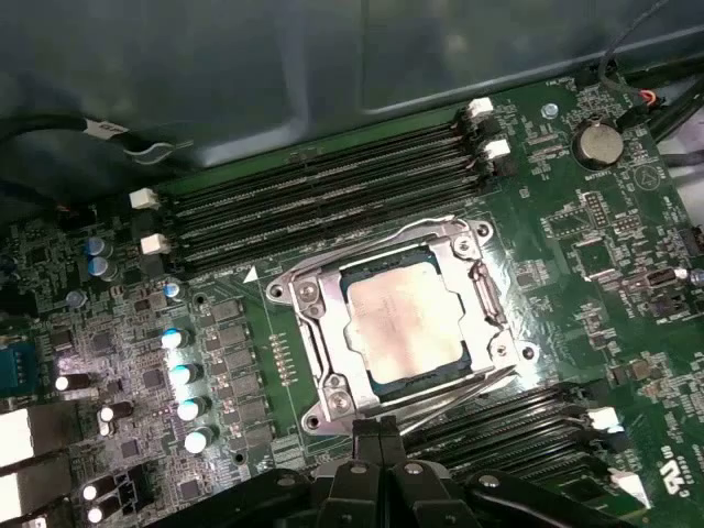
1. Checking: how far is the cpu cover at (311, 314) from the thin locking lever at (451, 404)? Measure in cm.
7.0
2. Can you measure pixel (596, 35) to pixel (373, 208)? Measure in cm.
12.4
3. depth of pixel (596, 35)
Measure in cm.
19.0
4. Give me the depth of the cpu cover at (311, 314). Measure in cm.
18.4
